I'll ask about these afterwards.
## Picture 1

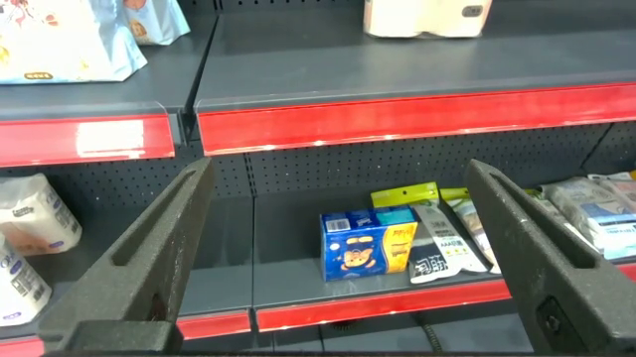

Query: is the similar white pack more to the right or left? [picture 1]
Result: left
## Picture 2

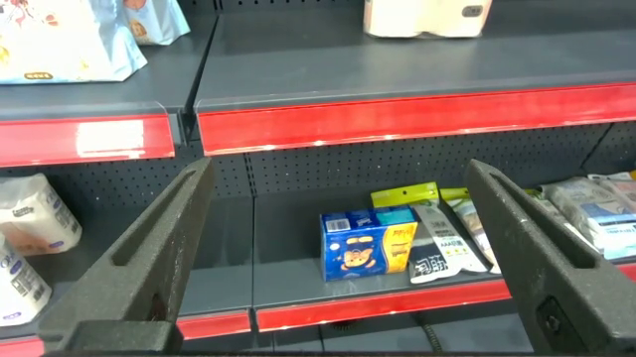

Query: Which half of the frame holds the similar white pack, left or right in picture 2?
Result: left
